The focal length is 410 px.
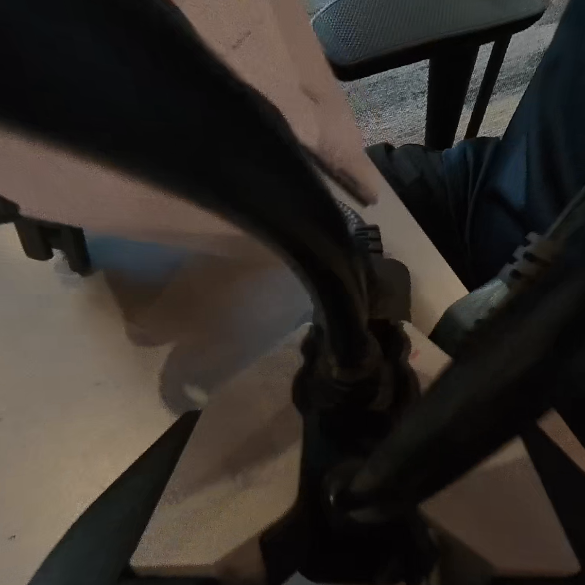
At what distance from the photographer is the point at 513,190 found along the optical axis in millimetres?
323

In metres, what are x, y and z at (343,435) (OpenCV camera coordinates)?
(0.015, 0.039, 0.107)

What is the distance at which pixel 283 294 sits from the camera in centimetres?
19.4

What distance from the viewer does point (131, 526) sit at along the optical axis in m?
0.069

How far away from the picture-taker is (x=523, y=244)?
0.309m

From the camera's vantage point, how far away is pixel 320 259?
61mm

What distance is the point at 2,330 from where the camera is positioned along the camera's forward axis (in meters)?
0.192

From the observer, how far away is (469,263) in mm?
375

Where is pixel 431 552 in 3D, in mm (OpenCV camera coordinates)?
(23, 43, 60)

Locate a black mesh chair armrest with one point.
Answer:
[419, 17]

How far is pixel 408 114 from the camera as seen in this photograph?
4.408ft

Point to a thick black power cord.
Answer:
(334, 301)
